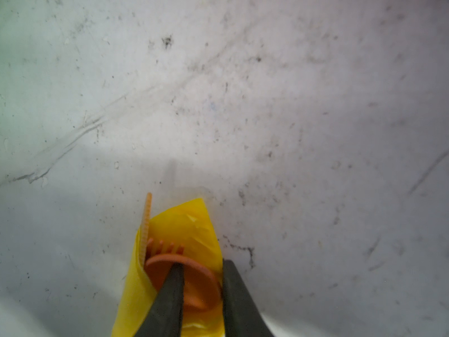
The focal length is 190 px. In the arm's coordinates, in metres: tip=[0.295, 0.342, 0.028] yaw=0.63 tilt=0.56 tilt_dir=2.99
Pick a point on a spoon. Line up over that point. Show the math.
Spoon: pixel (199, 288)
Where the gripper would land: (198, 271)
Offset right in the image ≈ 0.004 m
Offset up in the image ≈ -0.003 m
Image right, in the arm's axes = (cos(yaw), sin(yaw)) = (cos(0.63), sin(0.63)) = (0.808, 0.589)
Image up, in the arm's axes = (-sin(yaw), cos(yaw)) = (-0.589, 0.808)
Move = offset right * image right + offset up * image up = 0.004 * (0.808, 0.589) + (-0.003) * (-0.589, 0.808) = (0.005, 0.000) m
Target = tip + move = (0.295, 0.342) + (0.005, 0.000) = (0.300, 0.342) m
Length of the move = sqrt(0.005^2 + 0.000^2) = 0.005 m
Already lined up (within 0.02 m)? 0.005 < 0.02, so yes
